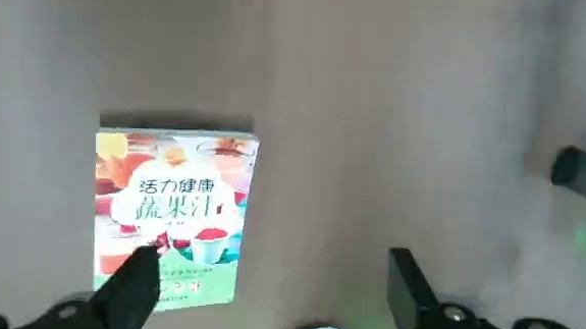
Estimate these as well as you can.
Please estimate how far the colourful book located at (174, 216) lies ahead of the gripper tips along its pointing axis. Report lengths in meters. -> Still 0.292 meters.
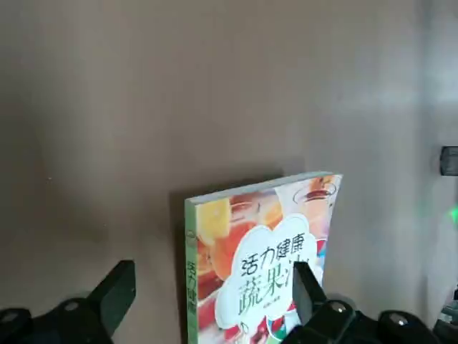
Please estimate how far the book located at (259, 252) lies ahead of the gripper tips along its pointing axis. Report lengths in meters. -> Still 0.074 meters.
